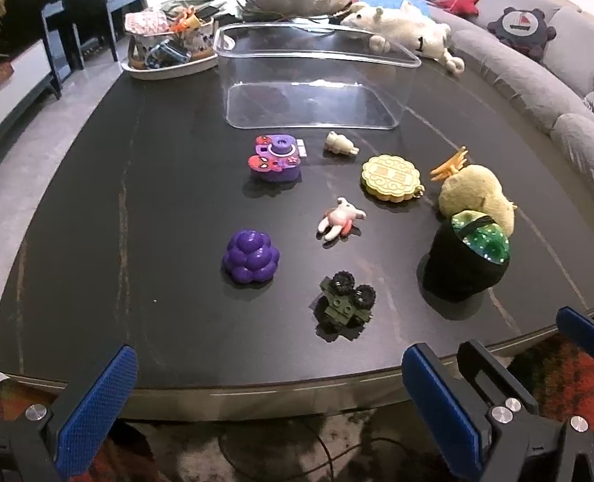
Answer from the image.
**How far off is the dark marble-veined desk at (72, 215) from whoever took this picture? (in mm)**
Estimated at 252 mm.

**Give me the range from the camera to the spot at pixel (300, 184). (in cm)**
Maybe 29.2 cm.

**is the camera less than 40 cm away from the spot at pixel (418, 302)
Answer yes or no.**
yes

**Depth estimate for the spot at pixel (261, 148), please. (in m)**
About 0.294 m.

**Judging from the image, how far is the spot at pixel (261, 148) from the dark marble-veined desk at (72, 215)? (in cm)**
Roughly 19.7 cm.

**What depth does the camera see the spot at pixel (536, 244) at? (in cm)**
27.7 cm, roughly.

